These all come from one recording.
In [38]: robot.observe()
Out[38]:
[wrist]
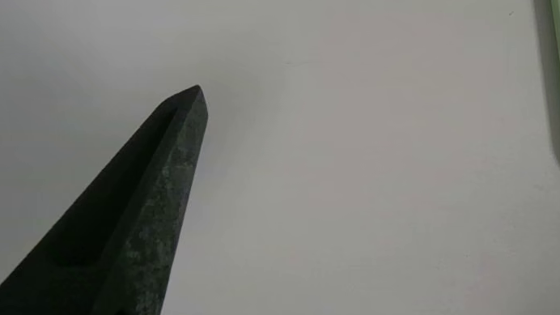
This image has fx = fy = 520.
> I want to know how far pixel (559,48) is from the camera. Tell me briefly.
I'd estimate 284 mm.
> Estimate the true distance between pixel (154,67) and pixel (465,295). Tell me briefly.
About 211 mm, straight-line.
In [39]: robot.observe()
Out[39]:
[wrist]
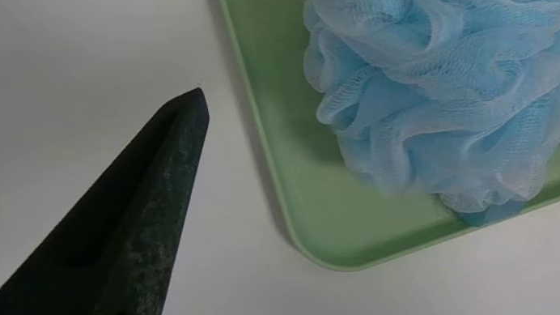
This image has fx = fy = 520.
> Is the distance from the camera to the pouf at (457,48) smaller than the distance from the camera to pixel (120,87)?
yes
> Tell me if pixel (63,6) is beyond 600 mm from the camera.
no
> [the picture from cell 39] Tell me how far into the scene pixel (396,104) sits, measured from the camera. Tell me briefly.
Estimated at 194 mm.
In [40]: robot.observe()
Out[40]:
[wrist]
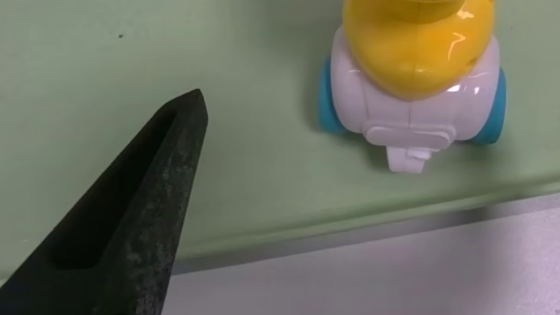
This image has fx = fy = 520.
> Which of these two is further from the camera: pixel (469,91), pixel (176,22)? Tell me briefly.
Pixel (176,22) sits farther back.
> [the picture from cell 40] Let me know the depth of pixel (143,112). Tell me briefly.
Maybe 192 mm.
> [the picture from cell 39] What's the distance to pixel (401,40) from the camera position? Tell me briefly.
Roughly 178 mm from the viewpoint.
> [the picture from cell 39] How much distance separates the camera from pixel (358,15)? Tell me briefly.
The depth is 189 mm.
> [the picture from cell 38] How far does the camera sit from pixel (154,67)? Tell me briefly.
Maybe 294 mm.
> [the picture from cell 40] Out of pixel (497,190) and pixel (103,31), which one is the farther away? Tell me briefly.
My answer is pixel (103,31).
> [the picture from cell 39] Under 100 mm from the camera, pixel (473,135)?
no
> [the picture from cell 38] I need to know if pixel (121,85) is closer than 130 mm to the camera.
no
